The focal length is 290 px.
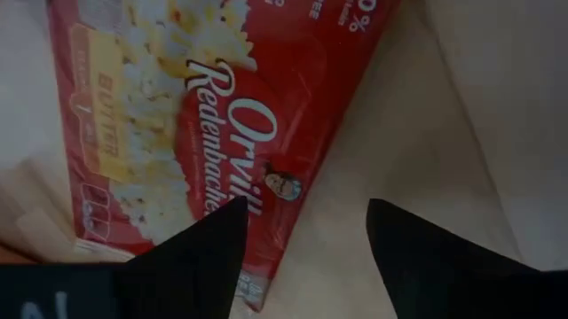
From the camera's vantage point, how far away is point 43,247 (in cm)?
19.7

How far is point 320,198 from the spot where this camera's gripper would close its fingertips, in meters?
0.015

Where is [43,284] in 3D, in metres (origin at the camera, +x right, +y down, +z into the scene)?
(-0.028, 0.014, 0.033)

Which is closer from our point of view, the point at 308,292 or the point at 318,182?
the point at 318,182

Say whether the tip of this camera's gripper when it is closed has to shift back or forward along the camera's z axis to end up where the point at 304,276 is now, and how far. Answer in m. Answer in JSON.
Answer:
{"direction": "forward", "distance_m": 0.032}

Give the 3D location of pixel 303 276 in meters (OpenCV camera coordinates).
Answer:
(0.008, 0.057, 0.142)

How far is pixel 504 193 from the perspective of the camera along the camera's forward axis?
3.96 inches

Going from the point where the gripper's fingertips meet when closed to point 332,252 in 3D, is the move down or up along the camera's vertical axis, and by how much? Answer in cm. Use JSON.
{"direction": "down", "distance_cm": 2.3}

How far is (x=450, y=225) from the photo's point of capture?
4.35 inches

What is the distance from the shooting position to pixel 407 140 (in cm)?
10.3

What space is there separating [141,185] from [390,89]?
0.100 m

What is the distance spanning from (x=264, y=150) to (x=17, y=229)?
214mm

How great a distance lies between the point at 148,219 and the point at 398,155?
10.4cm

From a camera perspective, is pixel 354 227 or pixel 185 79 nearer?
pixel 185 79

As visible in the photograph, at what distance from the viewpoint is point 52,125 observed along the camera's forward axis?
151 millimetres

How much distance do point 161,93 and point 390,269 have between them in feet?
0.296

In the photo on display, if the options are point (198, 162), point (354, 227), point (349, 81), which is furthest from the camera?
point (354, 227)

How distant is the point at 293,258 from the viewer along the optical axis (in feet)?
0.458

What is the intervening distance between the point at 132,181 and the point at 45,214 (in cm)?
12.0

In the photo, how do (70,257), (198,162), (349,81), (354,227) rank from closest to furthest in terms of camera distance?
(349,81), (198,162), (354,227), (70,257)

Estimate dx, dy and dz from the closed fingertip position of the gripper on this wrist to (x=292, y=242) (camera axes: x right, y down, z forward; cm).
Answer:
(-0.7, 1.9, 2.6)

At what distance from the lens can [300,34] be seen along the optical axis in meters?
0.074

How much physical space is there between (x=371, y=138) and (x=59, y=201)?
185mm

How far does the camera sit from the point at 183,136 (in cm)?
9.7

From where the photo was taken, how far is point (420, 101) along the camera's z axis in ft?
0.318

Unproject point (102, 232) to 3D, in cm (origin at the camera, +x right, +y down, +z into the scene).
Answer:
(-8.5, 3.3, 13.2)

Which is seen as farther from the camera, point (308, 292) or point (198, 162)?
point (308, 292)
